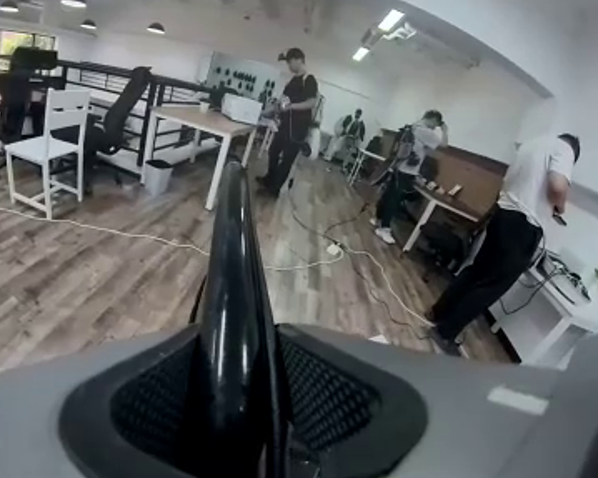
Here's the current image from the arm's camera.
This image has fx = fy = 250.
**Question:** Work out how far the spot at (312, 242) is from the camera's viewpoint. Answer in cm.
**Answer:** 244.2 cm

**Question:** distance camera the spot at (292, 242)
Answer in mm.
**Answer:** 2303 mm

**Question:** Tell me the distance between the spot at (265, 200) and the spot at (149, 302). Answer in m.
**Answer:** 1.984 m

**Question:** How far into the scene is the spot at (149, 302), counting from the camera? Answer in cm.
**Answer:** 113.2 cm

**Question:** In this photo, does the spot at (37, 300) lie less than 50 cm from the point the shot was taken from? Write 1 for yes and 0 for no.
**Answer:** 0

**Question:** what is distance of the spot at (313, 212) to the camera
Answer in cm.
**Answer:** 314.0 cm

